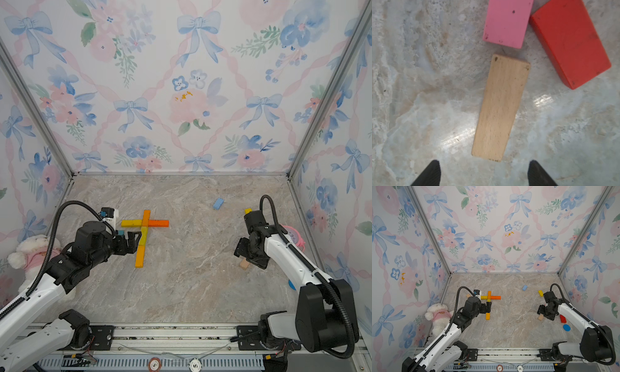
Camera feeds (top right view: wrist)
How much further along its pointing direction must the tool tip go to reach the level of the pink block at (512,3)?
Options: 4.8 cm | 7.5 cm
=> 4.8 cm
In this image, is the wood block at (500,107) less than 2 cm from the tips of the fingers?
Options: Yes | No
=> No
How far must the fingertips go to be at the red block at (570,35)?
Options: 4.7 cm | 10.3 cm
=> 10.3 cm
